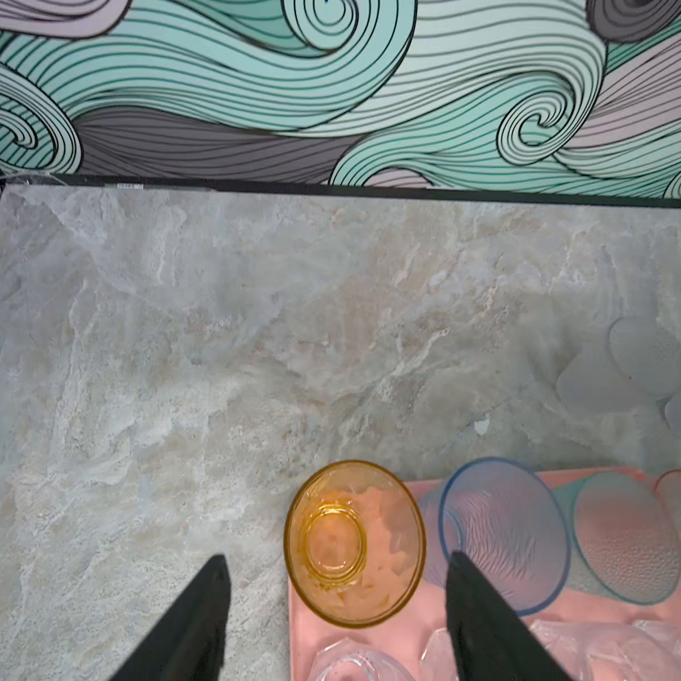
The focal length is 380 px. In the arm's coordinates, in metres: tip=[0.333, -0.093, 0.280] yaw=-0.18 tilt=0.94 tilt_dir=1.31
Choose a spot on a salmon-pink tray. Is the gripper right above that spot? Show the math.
Salmon-pink tray: at (400, 637)
Spot straight below the gripper: (313, 558)
Offset right in the image ≈ 0.083 m
Offset up in the image ≈ -0.057 m
Image right, in the arm's axes = (cos(yaw), sin(yaw)) = (cos(-0.18), sin(-0.18)) = (0.984, -0.179)
Image up, in the arm's axes = (-sin(yaw), cos(yaw)) = (0.179, 0.984)
Move = offset right × image right + offset up × image up = 0.083 × (0.984, -0.179) + (-0.057) × (0.179, 0.984) = (0.071, -0.071) m
Target = tip + move = (0.333, -0.093) + (0.071, -0.071) = (0.404, -0.164) m
Length of the move = √(0.071² + (-0.071)²) = 0.100 m
Lined up (within 0.02 m)? 0.100 ≥ 0.02, so no
